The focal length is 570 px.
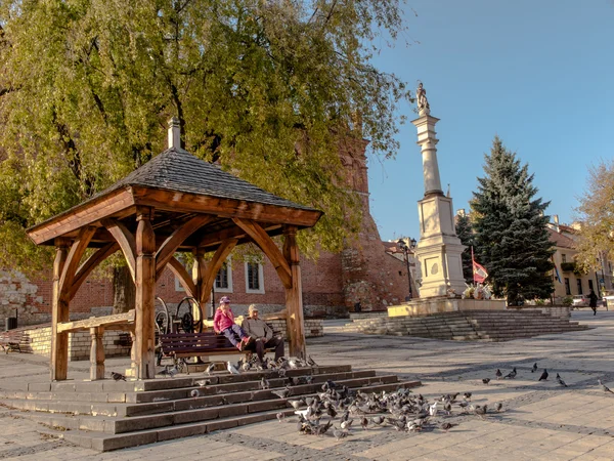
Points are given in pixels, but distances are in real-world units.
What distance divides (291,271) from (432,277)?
550 inches

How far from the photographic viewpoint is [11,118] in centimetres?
1316

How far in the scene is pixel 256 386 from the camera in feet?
24.6

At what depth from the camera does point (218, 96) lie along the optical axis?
1395 centimetres

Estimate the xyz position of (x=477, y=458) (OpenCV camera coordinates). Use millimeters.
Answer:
(1397, 1866, 4660)

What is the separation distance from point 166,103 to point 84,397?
324 inches

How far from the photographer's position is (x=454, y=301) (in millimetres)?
20203

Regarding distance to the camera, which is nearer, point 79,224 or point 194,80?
point 79,224

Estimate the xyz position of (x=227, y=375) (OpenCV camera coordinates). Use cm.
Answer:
(-105, 191, 750)

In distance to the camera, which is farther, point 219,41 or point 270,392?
point 219,41

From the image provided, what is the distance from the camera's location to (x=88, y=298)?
83.3 feet

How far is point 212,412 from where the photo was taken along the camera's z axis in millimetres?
6520

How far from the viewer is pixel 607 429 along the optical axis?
18.1 feet

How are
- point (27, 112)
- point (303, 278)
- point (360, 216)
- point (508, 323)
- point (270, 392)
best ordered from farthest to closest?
point (303, 278)
point (508, 323)
point (360, 216)
point (27, 112)
point (270, 392)

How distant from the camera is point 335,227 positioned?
1520 centimetres

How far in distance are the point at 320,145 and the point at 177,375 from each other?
27.1 feet

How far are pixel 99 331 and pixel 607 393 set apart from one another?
6993 millimetres

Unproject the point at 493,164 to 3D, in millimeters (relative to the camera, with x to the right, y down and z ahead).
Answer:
(11529, -4074, 35094)

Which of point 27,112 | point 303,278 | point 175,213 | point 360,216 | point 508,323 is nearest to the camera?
point 175,213

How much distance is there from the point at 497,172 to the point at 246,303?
17129 mm

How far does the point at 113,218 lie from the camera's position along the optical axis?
802cm

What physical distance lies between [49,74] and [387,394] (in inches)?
406

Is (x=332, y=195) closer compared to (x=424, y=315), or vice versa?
(x=332, y=195)
